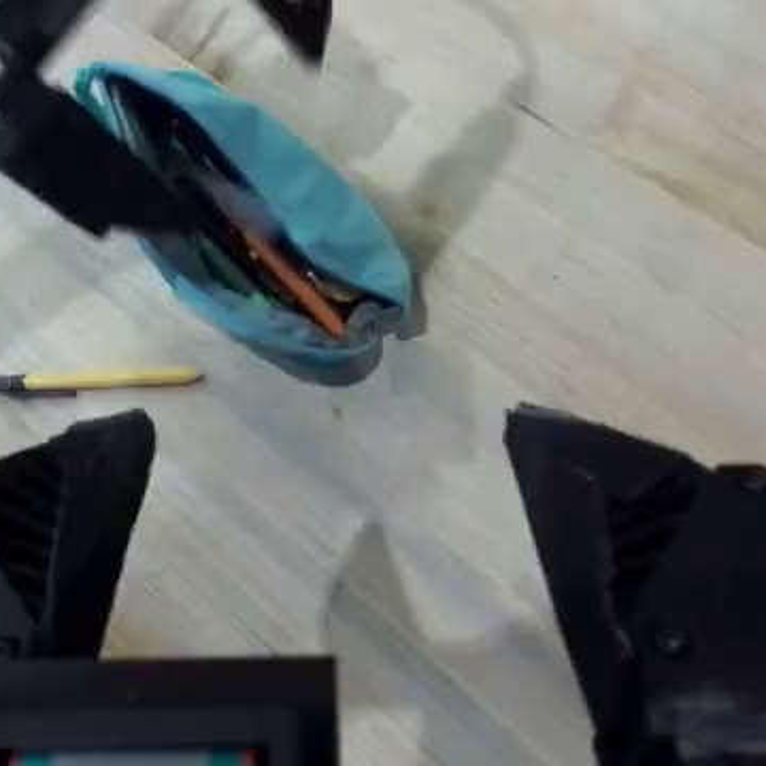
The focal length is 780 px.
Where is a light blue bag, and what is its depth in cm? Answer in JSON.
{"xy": [326, 220], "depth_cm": 39.3}
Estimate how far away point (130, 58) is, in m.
0.532
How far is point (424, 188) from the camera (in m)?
0.466
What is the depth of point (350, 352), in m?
0.406
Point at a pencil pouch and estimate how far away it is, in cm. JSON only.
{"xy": [256, 184], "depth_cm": 38.9}
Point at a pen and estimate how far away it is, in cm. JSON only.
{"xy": [167, 375], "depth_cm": 46.7}
